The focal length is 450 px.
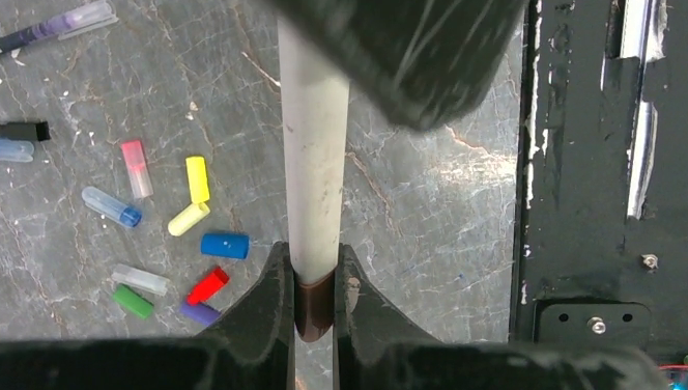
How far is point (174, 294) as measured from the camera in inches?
13.12

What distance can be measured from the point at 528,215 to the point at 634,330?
0.11 meters

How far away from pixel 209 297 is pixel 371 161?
158mm

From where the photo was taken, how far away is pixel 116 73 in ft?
0.95

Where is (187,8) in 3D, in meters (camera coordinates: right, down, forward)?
(-0.099, -0.117, 0.277)

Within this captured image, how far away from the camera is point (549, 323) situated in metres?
0.31

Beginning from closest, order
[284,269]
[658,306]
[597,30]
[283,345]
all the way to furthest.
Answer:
[283,345] → [284,269] → [597,30] → [658,306]

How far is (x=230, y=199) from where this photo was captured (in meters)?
0.31

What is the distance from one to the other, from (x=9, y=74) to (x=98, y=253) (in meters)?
0.14

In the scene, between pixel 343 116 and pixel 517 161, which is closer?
pixel 343 116

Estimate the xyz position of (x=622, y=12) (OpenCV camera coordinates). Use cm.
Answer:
(15.9, -10.4, 26.1)

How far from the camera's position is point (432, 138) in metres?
0.29

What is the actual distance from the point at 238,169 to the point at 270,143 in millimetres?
29

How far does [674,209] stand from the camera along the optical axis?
286 mm

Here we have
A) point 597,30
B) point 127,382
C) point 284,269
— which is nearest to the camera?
point 127,382

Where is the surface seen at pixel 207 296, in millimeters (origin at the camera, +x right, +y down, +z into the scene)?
(-99, 73, 320)

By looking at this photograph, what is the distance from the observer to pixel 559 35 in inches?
10.52

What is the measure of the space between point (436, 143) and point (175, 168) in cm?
17.8

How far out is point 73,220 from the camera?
323mm

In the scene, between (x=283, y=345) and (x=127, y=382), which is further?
(x=283, y=345)

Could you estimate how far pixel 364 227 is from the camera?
308mm

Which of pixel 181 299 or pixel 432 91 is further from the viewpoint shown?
pixel 181 299

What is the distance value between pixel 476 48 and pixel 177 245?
0.31m
